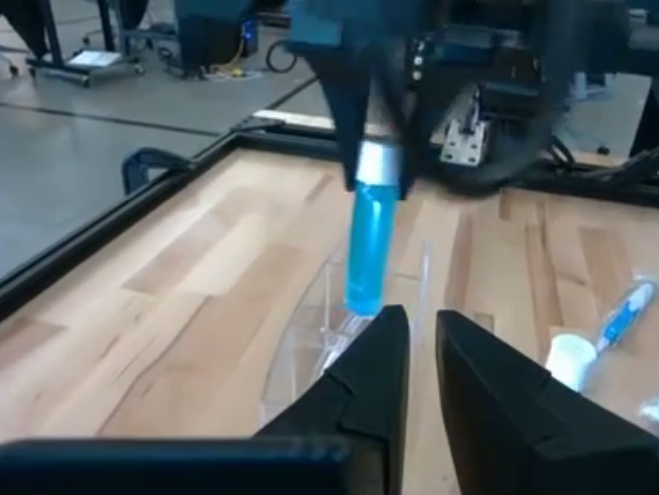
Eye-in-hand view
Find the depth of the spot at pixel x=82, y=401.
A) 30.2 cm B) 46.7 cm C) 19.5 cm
A
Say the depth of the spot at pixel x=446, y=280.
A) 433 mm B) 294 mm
A
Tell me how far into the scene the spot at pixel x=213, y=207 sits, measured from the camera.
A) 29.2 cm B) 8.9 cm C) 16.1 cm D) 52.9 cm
D
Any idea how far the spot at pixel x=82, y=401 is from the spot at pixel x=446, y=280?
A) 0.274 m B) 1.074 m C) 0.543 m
A
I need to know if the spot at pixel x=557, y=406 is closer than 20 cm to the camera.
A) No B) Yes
B
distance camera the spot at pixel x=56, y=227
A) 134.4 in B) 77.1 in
B
